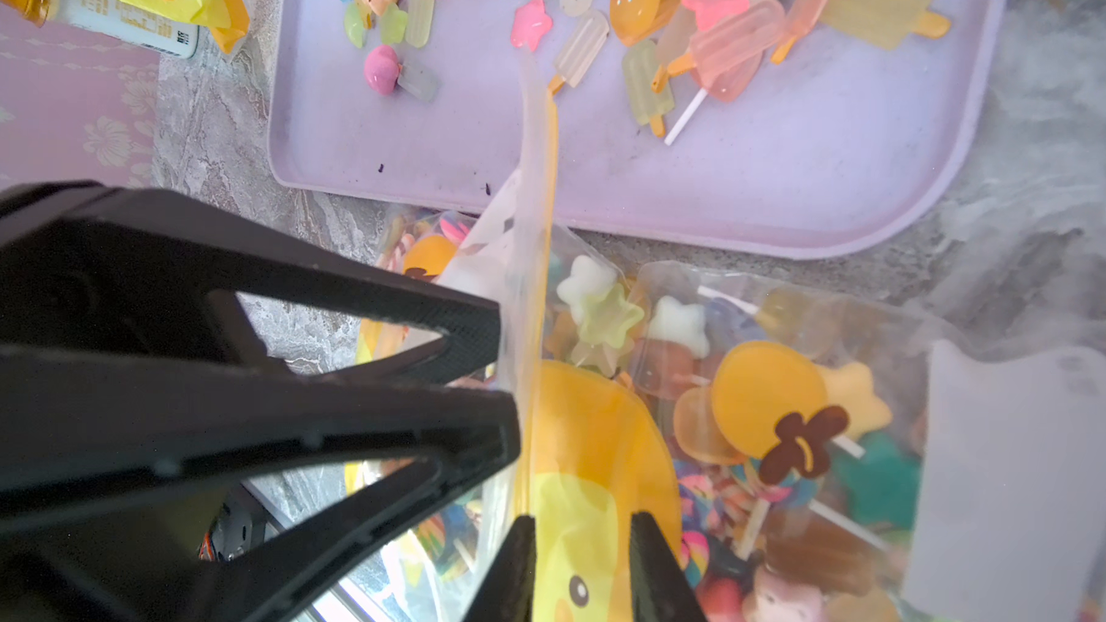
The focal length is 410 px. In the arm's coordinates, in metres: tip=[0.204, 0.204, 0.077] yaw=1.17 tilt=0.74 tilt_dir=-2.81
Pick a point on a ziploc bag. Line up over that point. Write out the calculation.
Ziploc bag: at (580, 439)
Where the gripper would land: (620, 504)
Error right in the picture ≈ -0.013 m
Error up in the picture ≈ 0.015 m
Picture right, in the arm's axes = (cos(yaw), sin(yaw)) = (cos(1.17), sin(1.17)) = (0.390, 0.921)
Picture up, in the arm's axes = (-sin(yaw), cos(yaw)) = (-0.921, 0.390)
Move = error right × picture right + error up × picture up = -0.013 × (0.390, 0.921) + 0.015 × (-0.921, 0.390) = (-0.019, -0.006) m
Goal = tip + move = (0.204, 0.204) + (-0.019, -0.006) = (0.185, 0.198) m
Distance to move = √((-0.019)² + (-0.006)²) = 0.01992 m
Lined up to begin with (within 0.02 m)? 0.01992 < 0.02, so yes
